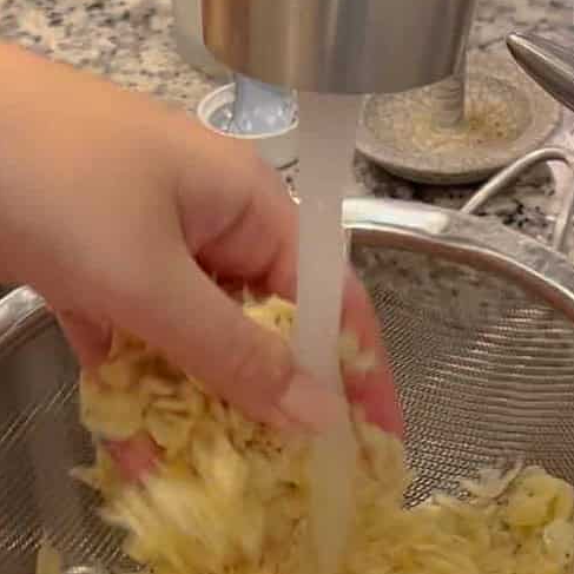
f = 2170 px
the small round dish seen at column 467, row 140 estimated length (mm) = 69
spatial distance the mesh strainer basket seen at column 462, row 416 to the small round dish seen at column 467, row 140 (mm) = 95
